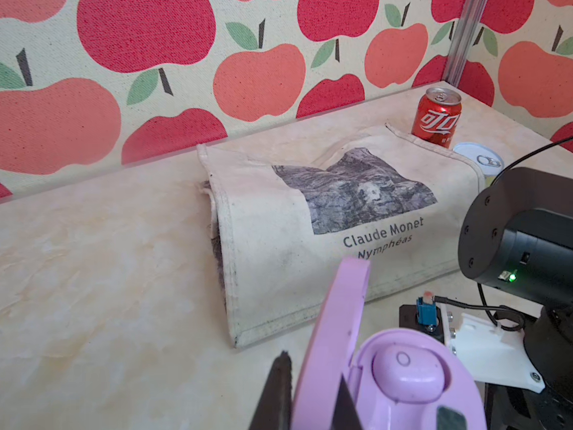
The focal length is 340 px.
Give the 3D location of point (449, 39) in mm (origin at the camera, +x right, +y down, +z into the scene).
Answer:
(409, -414, 788)

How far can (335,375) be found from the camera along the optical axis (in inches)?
3.11

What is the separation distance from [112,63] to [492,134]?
2.261ft

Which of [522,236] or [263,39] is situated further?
[263,39]

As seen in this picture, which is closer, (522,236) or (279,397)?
(279,397)

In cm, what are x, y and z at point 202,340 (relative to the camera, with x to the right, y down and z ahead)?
(-8.5, 11.8, 36.7)

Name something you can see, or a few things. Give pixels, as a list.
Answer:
- open lilac case [418,406]

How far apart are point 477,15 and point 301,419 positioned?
938 millimetres

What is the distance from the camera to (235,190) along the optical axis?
0.36m

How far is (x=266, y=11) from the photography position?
54.7 cm

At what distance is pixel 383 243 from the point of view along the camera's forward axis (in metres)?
0.38

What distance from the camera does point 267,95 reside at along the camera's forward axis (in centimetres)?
63.9

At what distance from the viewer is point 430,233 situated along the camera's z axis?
1.332 ft

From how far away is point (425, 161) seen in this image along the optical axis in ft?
1.56

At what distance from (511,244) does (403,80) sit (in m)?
0.71

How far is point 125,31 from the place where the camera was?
47.2 centimetres

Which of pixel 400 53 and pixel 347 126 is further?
pixel 400 53

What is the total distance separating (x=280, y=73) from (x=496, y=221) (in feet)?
1.70
